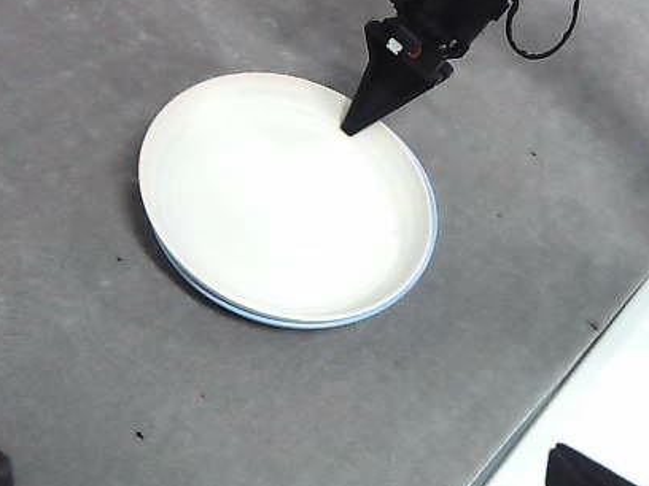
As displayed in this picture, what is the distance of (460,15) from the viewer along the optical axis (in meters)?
0.496

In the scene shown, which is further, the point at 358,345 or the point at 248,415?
the point at 358,345

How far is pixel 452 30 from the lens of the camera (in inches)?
19.83

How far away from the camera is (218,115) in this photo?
0.535m

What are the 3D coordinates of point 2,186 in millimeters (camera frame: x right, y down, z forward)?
(-216, -38, 478)

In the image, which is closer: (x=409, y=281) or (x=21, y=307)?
(x=21, y=307)

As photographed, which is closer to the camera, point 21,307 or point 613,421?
point 21,307

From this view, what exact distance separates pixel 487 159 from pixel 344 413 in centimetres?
26.3

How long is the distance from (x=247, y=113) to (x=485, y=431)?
28.4 cm

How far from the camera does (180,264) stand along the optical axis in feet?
1.483

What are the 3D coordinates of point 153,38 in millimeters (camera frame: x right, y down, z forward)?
(-140, -166, 597)

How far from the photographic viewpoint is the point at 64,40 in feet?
1.875

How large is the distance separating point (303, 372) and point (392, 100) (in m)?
0.217

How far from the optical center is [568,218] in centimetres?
57.9

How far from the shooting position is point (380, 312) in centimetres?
48.8

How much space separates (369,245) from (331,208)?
1.56 inches

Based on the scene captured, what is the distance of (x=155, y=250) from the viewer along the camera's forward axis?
1.563 feet

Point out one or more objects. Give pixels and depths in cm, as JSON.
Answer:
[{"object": "white plate", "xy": [279, 199], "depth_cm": 51.2}]
